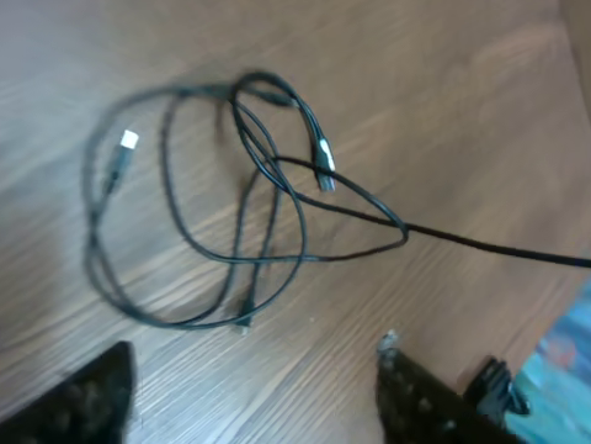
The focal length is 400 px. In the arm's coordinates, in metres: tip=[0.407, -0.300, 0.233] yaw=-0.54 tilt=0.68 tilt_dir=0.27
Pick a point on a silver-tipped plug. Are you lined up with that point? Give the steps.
Silver-tipped plug: pixel (127, 138)
Where the gripper would land if it went straight down: (106, 268)
Gap right in the image ≈ 0.014 m
Gap up in the image ≈ 0.101 m
Image right, in the arm's axes = (cos(yaw), sin(yaw)) = (cos(-0.54), sin(-0.54)) = (0.858, -0.514)
Image up, in the arm's axes = (-sin(yaw), cos(yaw)) = (0.514, 0.858)
Move = gap right · image right + gap up · image up = 0.014 · (0.858, -0.514) + 0.101 · (0.514, 0.858) = (0.064, 0.079) m
New position = tip + move = (0.407, -0.300) + (0.064, 0.079) = (0.471, -0.221) m
Distance to move = √(0.064² + 0.079²) = 0.102 m
Lined up (within 0.02 m)? 0.102 ≥ 0.02, so no
